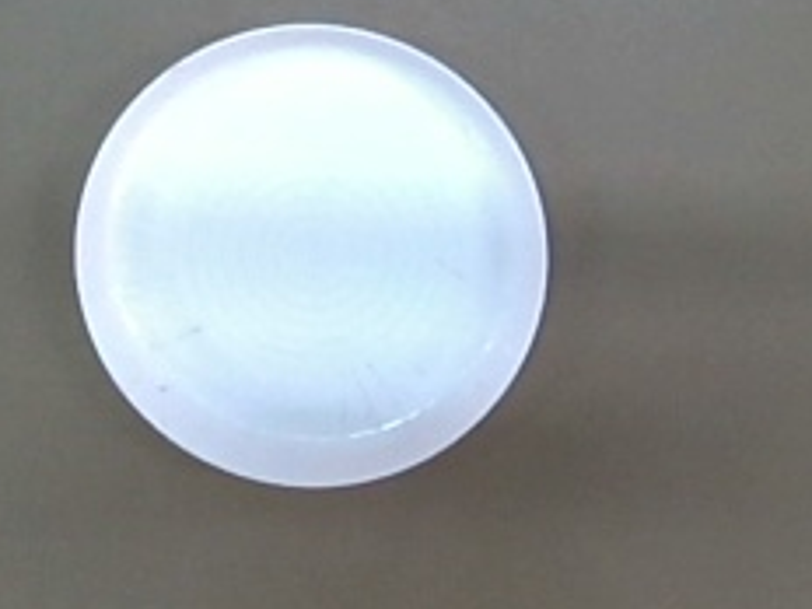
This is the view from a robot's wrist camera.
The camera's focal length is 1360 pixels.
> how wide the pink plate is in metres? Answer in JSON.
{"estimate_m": 0.187}
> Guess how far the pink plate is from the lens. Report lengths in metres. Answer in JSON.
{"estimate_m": 0.549}
